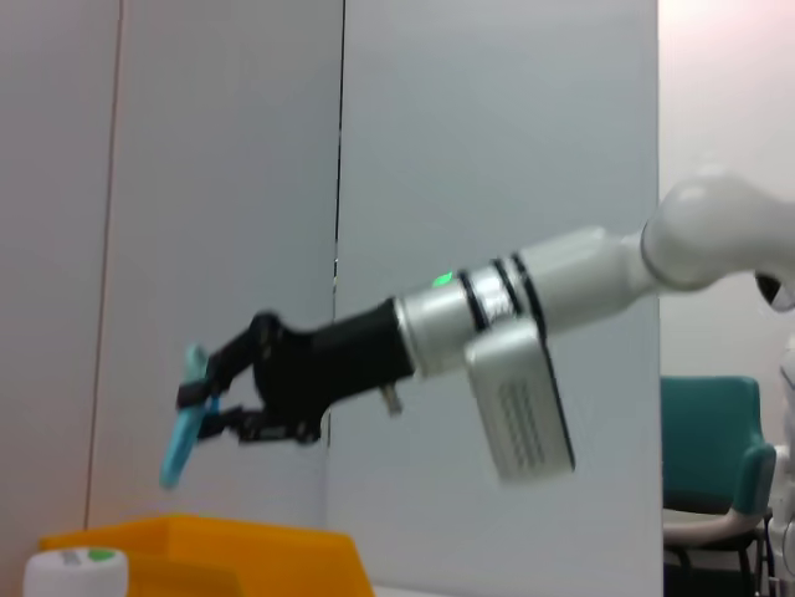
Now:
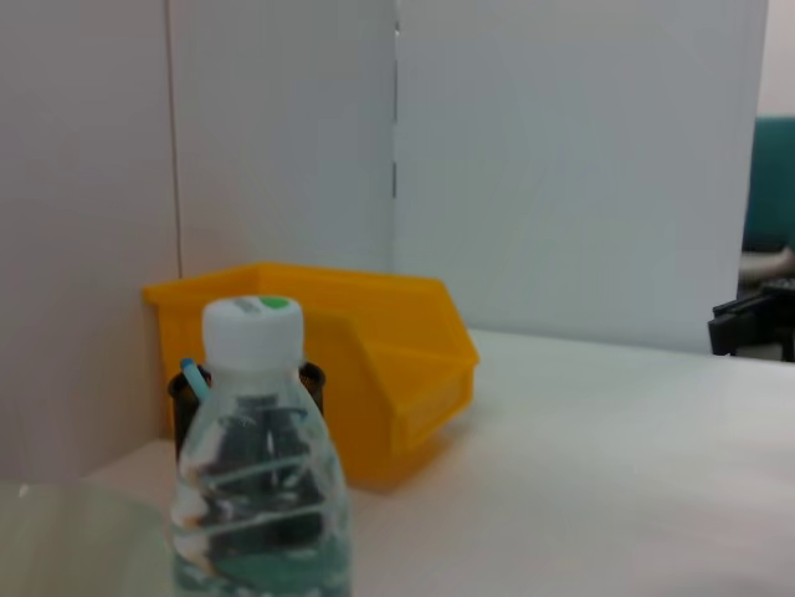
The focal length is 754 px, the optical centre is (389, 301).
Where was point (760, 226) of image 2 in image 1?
[705, 487]
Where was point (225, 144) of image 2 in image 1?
[149, 396]
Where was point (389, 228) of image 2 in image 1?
[320, 479]
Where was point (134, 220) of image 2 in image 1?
[42, 469]
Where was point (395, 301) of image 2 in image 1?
[301, 557]
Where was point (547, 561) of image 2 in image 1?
out of view
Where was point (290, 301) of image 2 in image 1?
[117, 553]
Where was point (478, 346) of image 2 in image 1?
out of view
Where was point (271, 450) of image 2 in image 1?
out of view
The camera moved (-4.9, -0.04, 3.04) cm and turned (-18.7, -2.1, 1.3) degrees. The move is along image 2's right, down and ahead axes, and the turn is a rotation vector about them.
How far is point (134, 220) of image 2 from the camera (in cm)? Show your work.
Match in image 1: (42, 469)
Lens distortion: small
Without the rotation = (42, 469) rotated by (18.7, 2.1, -1.3) degrees = (83, 226)
Parallax in x = 83 − 134 = -51 px
Pixels from centre = 83 − 389 = -306 px
Depth = (focal length × move right − pixels from centre × move ahead) ÷ parallax = (754 × (-4.9) − (-306) × 3.04) ÷ (-51) = (-3694.6 − (-930.24)) ÷ (-51) = -2764.36 ÷ (-51) = 54.2 cm
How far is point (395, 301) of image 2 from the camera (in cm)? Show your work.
Match in image 1: (301, 557)
Lens distortion: small
Without the rotation = (301, 557) rotated by (18.7, 2.1, -1.3) degrees = (336, 303)
Parallax in x = 336 − 395 = -59 px
Pixels from centre = 336 − 389 = -53 px
Depth = (focal length × move right − pixels from centre × move ahead) ÷ parallax = (754 × (-4.9) − (-53) × 3.04) ÷ (-59) = (-3694.6 − (-161.12)) ÷ (-59) = -3533.48 ÷ (-59) = 59.9 cm
